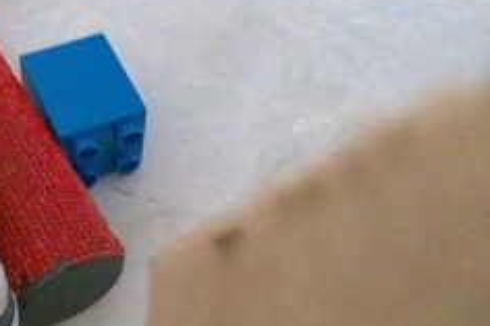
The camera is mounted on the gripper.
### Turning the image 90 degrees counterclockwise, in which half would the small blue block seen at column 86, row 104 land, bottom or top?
bottom

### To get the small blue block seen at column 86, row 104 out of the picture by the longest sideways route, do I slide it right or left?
right

